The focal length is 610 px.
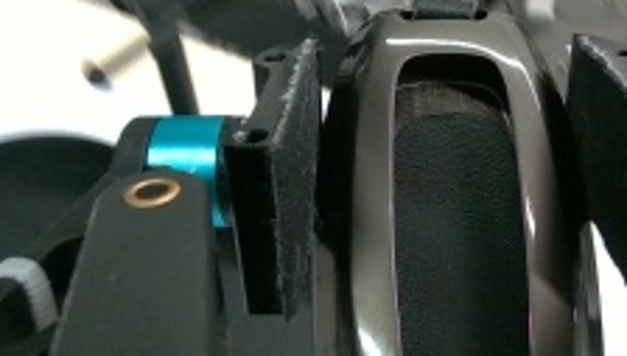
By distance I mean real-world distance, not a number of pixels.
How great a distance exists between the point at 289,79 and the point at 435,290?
0.038 meters

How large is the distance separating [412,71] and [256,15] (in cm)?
9.0

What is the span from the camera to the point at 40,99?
414 mm

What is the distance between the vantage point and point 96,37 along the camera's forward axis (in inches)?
17.79

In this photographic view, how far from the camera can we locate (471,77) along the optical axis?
0.101m

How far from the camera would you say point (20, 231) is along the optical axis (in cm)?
34.8

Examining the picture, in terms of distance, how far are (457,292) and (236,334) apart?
233 mm

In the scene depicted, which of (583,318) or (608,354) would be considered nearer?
(583,318)

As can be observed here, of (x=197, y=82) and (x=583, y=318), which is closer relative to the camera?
(x=583, y=318)

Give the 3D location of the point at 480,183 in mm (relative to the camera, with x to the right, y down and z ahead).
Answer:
(26, 1, 94)

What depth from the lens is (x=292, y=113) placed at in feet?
0.281

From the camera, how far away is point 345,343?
3.59 inches

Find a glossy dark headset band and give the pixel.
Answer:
(463,206)

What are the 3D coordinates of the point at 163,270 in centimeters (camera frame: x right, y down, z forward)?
(-1.4, 0.9, 6.4)

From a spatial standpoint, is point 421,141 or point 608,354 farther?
point 608,354

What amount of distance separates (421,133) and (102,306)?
5.6cm

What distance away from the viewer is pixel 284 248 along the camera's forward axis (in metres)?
0.084

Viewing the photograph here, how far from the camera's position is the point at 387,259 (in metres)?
0.089
